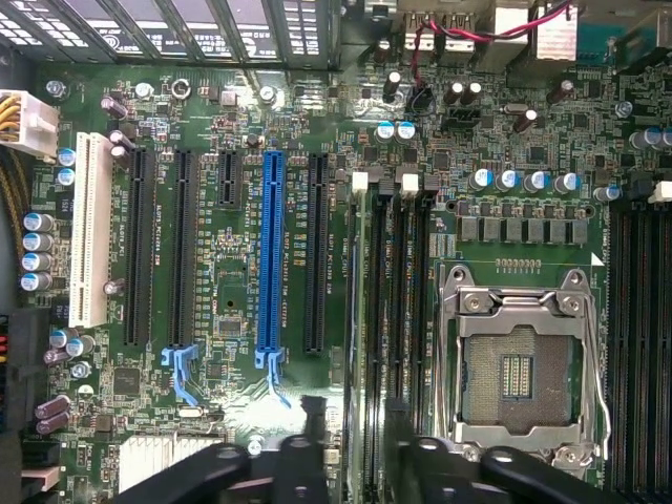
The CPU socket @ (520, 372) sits 19.2 centimetres from the camera.
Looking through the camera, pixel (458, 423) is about 18.9 centimetres away.
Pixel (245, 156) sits 19.5 centimetres from the camera.
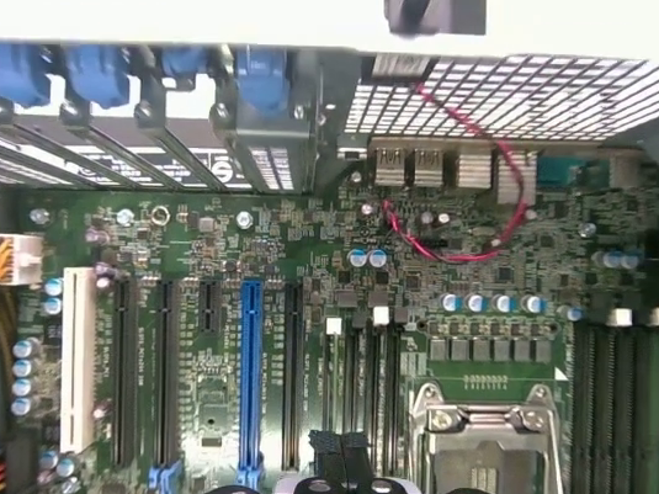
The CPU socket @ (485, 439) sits 23.2 centimetres from the camera.
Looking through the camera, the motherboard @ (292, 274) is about 23.8 centimetres away.
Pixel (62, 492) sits 22.6 centimetres from the camera.
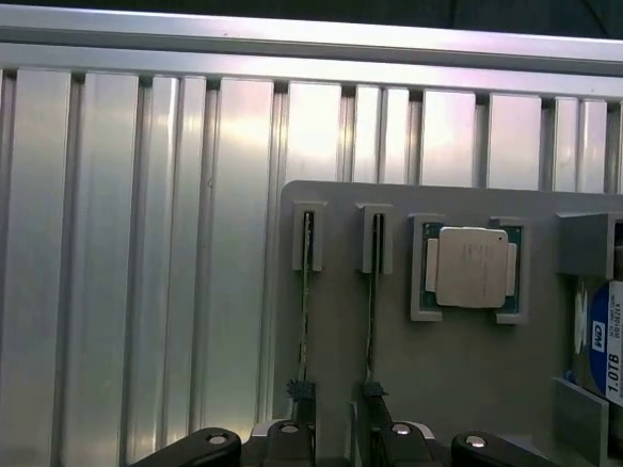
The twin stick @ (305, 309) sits 23.0 centimetres from the camera.
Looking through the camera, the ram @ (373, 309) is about 23.1 centimetres away.
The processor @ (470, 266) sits 22.4 centimetres from the camera.
